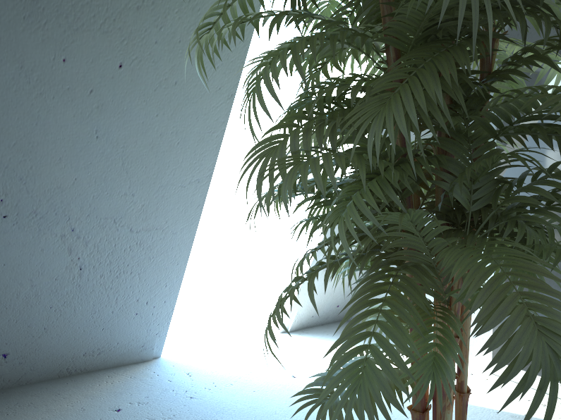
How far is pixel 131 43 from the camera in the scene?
1.81m

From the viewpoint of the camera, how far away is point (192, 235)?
248 centimetres

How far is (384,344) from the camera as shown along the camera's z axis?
102cm

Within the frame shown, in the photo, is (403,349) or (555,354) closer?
(555,354)

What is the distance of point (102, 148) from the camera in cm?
201

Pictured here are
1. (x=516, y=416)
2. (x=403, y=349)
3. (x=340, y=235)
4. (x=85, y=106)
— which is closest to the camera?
(x=403, y=349)

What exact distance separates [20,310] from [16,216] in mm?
477

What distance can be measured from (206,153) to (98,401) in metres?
1.09

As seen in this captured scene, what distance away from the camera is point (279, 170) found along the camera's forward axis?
1.02m

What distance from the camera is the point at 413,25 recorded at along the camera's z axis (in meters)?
1.07

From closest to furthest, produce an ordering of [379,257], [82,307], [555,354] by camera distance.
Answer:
1. [555,354]
2. [379,257]
3. [82,307]

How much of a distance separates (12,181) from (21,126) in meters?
0.21

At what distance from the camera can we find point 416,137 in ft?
3.33

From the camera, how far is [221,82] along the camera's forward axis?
6.73 ft

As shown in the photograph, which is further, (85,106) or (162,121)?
(162,121)

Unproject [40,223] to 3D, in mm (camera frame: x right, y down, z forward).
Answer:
(-811, 47, 2103)

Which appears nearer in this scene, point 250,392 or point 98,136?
point 98,136

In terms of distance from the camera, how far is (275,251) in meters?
3.27

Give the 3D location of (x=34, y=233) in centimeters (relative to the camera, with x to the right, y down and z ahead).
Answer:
(-84, 8, 212)

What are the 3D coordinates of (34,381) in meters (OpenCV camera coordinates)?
(-1.06, 0.74, 2.66)

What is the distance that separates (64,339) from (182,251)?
2.02 ft

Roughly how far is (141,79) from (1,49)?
40 centimetres

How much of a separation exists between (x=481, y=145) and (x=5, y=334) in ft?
6.41
